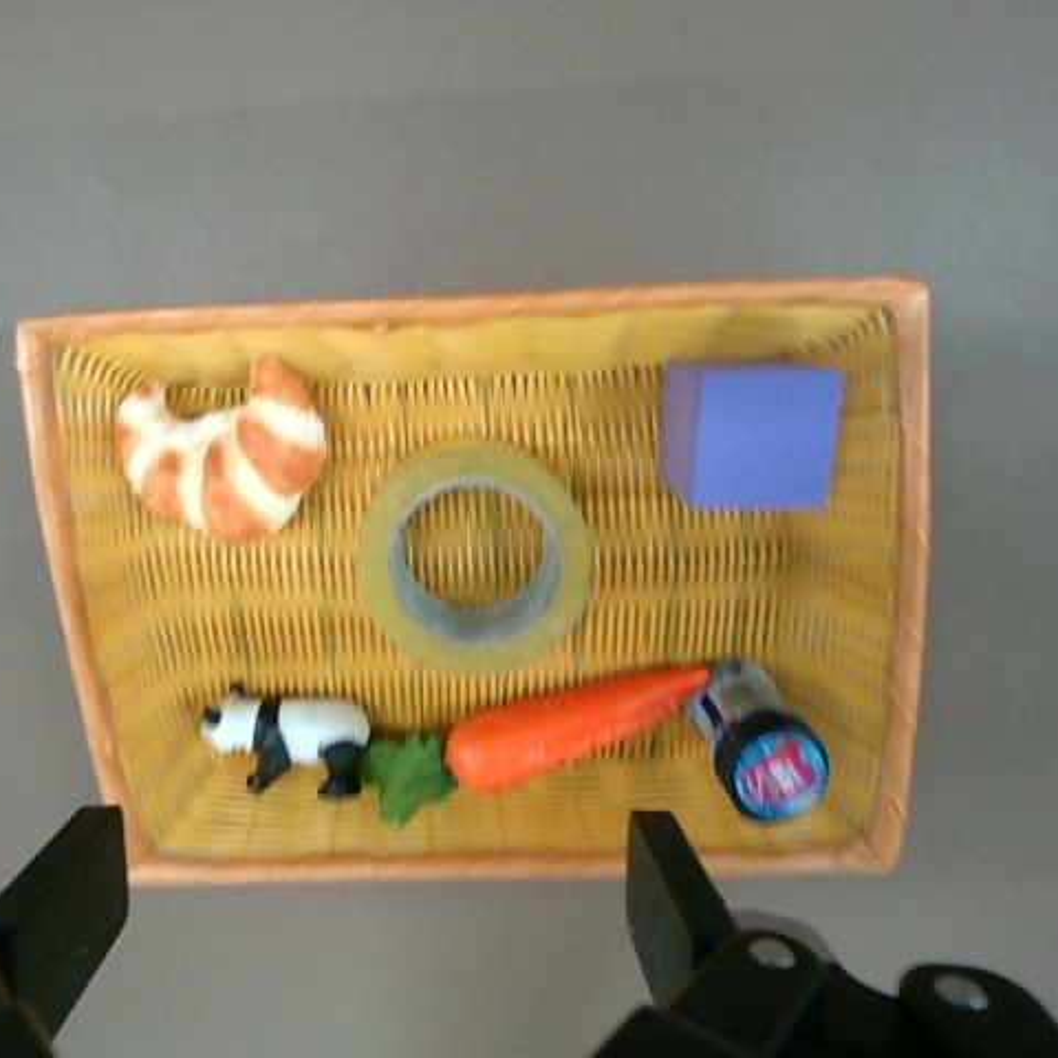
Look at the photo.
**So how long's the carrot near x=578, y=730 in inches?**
about 5 in

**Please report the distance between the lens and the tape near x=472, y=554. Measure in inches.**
about 18 in

